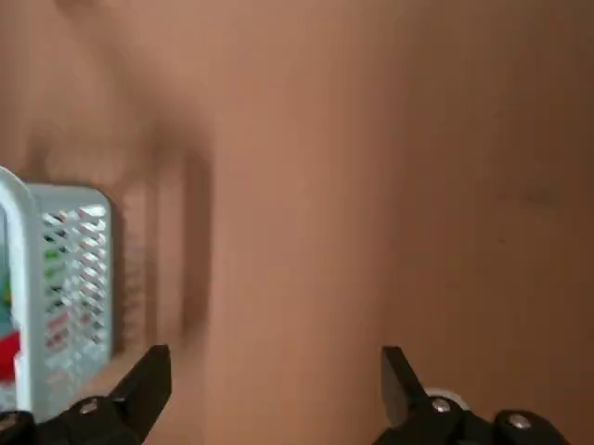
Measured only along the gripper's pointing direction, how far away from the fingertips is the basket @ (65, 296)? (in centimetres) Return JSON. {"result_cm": 19.3}
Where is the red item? The red item is inside the light-coloured plastic basket.
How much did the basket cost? Can't tell from the photo.
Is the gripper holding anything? No, there is nothing between the gripper's fingers.
